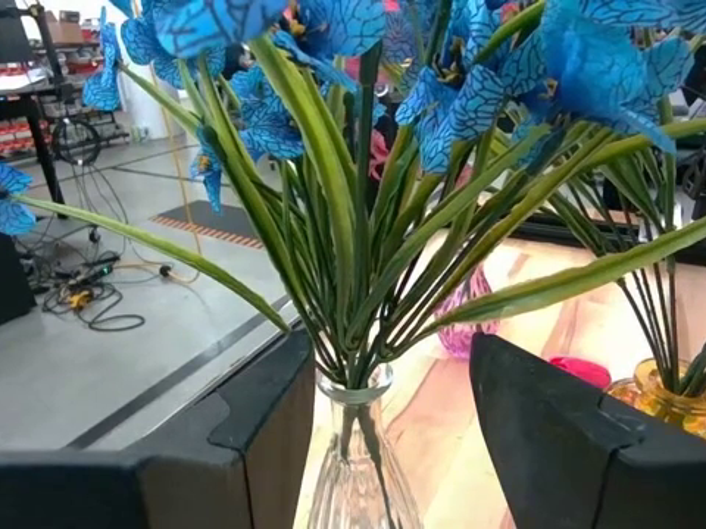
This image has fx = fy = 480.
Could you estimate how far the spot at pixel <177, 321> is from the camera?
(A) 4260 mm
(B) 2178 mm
B
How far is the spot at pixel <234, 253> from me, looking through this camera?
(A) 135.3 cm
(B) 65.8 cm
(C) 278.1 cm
C
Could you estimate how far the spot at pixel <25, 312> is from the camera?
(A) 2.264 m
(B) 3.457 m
A
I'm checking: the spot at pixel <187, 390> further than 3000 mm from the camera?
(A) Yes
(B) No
B
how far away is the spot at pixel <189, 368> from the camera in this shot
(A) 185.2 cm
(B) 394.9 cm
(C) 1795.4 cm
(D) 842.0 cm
A
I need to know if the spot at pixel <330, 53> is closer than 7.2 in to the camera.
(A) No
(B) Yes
B
